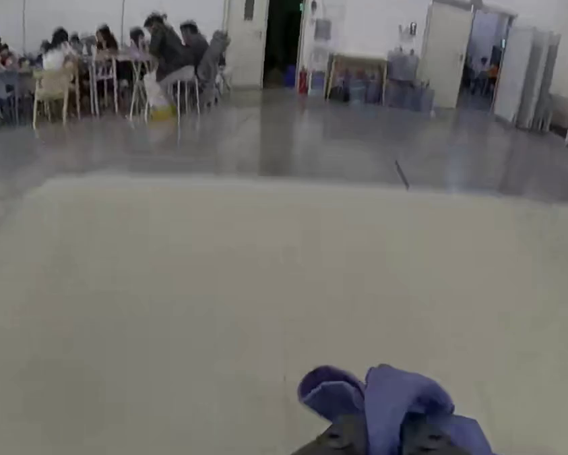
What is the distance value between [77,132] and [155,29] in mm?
1438

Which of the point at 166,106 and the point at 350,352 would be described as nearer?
the point at 350,352

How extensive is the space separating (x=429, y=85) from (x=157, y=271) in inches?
276.15

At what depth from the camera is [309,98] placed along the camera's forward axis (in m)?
6.23

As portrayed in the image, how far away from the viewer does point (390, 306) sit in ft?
2.05

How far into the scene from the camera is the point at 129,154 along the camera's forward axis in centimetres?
326.1

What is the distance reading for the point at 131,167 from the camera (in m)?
2.89

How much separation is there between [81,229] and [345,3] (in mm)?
6641

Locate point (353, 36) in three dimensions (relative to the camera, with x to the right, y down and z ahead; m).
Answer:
(1.073, -3.430, 6.281)

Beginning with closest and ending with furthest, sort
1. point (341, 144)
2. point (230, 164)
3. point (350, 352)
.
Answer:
point (350, 352)
point (230, 164)
point (341, 144)

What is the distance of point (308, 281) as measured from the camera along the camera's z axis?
2.266 feet

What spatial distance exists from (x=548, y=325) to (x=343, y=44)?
22.269 feet

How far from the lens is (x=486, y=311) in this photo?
23.62 inches

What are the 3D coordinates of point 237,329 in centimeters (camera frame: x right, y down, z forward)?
(-7.5, 15.4, 57.8)

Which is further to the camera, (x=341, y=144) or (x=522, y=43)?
(x=522, y=43)

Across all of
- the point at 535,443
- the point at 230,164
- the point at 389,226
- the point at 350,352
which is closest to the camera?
the point at 535,443

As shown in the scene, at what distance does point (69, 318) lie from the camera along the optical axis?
0.59m

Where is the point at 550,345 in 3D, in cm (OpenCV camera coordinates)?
(43.4, 19.8, 50.6)

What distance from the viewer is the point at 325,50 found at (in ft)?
20.56

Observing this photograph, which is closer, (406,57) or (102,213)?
(102,213)

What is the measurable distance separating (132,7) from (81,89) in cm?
254.9

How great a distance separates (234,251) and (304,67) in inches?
252.00

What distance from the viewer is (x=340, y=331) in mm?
569
